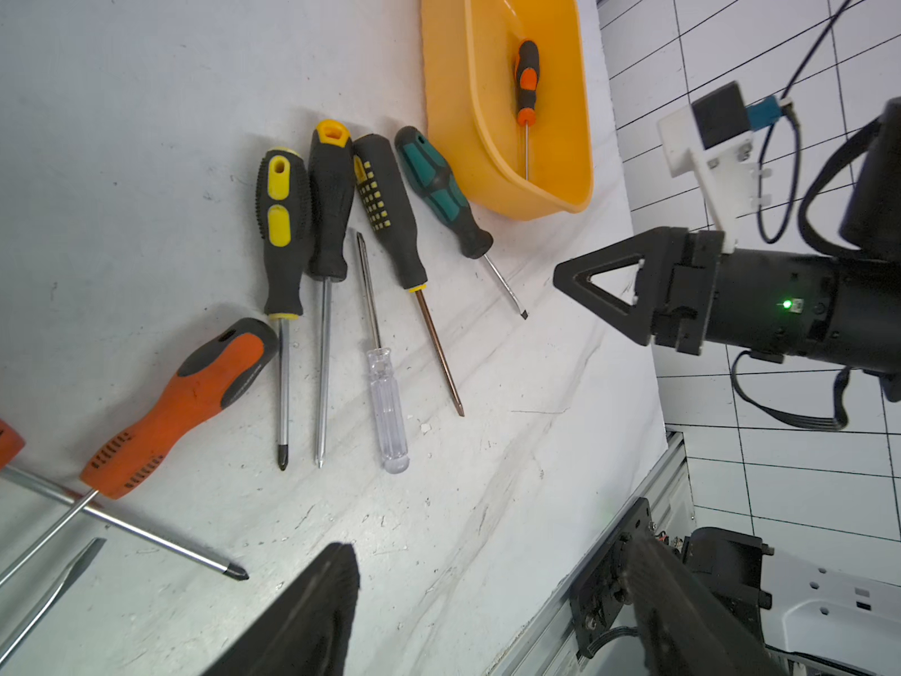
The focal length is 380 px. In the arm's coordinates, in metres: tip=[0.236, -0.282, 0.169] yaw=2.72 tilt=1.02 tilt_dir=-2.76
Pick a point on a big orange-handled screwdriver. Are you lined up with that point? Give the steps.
Big orange-handled screwdriver: pixel (218, 372)
Where the gripper would land if lowered vertically: (479, 553)
Error right in the picture ≈ -0.030 m
Error up in the picture ≈ 0.050 m
Picture right, in the arm's axes = (cos(yaw), sin(yaw)) = (cos(2.72), sin(2.72)) = (-0.912, 0.409)
Picture up, in the arm's axes = (-sin(yaw), cos(yaw)) = (-0.409, -0.912)
Move = error right × picture right + error up × picture up = -0.030 × (-0.912, 0.409) + 0.050 × (-0.409, -0.912) = (0.007, -0.058) m
New position = tip + move = (0.236, -0.282) + (0.007, -0.058) = (0.243, -0.340) m
Distance to move = √(0.007² + (-0.058)²) = 0.058 m
Lined up (within 0.02 m)? 0.058 ≥ 0.02, so no
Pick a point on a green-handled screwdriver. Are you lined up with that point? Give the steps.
Green-handled screwdriver: pixel (428, 172)
Where the gripper would land if lowered vertically: (479, 553)
Error right in the picture ≈ 0.076 m (measured in the arm's xy plane; from this camera angle, the point appears left of the landing spot)
Error up in the picture ≈ 0.187 m
Picture right, in the arm's axes = (cos(yaw), sin(yaw)) = (cos(2.72), sin(2.72)) = (-0.912, 0.409)
Picture up, in the arm's axes = (-sin(yaw), cos(yaw)) = (-0.409, -0.912)
Move = error right × picture right + error up × picture up = 0.076 × (-0.912, 0.409) + 0.187 × (-0.409, -0.912) = (-0.146, -0.139) m
New position = tip + move = (0.236, -0.282) + (-0.146, -0.139) = (0.090, -0.421) m
Distance to move = √((-0.146)² + (-0.139)²) = 0.202 m
Lined up (within 0.02 m)? 0.202 ≥ 0.02, so no
